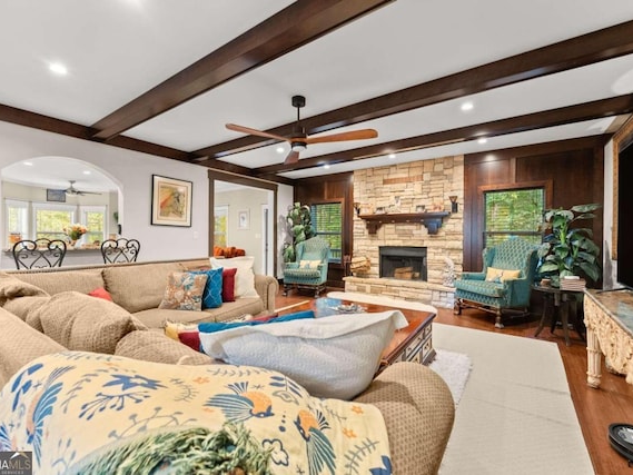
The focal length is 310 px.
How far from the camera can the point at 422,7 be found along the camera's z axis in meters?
1.86

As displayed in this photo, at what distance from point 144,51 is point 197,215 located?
324cm

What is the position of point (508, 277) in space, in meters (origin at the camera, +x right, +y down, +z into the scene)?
(2.58, 0.54, 4.12)

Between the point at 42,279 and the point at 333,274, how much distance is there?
5.04m

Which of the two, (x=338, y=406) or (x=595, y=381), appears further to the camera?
(x=595, y=381)

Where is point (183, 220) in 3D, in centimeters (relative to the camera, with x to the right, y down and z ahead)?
(-219, -27, 507)

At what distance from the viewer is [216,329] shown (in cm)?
93

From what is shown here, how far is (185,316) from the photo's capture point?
2594mm

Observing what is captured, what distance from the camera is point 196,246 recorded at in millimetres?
5355

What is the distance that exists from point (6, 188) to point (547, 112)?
10737 mm

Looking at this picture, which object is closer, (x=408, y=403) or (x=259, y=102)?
(x=408, y=403)

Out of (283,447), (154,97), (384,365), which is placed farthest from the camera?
(154,97)

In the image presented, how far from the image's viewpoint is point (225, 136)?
4377 millimetres

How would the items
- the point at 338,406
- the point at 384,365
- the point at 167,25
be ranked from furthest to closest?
1. the point at 167,25
2. the point at 384,365
3. the point at 338,406

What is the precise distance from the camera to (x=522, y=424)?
190 centimetres

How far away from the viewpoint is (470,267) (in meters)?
5.11

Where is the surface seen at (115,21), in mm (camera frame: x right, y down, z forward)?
(-1317, -1411, 2020)

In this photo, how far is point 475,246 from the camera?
199 inches

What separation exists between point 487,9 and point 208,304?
3068mm

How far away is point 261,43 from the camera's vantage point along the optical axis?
1996 millimetres

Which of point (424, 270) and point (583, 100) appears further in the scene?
point (424, 270)

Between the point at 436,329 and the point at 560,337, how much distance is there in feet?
4.49

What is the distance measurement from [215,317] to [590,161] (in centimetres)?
518
